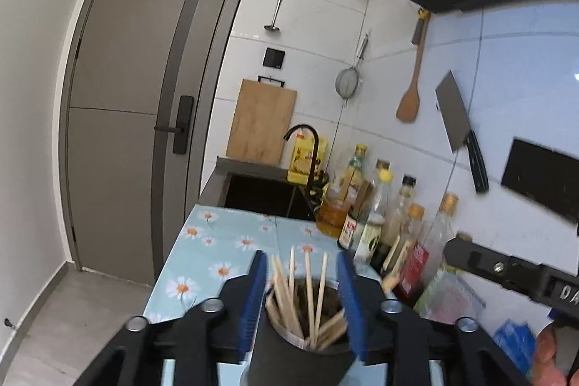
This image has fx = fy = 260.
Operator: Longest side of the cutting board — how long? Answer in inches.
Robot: Approx. 14.5 in
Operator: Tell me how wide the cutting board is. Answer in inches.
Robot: Approx. 10.1 in
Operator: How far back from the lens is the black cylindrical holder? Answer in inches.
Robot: Approx. 7.6 in
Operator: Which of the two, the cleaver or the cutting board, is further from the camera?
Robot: The cutting board
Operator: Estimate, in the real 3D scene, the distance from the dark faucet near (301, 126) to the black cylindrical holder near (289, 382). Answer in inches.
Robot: Approx. 36.6 in
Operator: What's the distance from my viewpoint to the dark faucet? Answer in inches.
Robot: Approx. 39.7 in
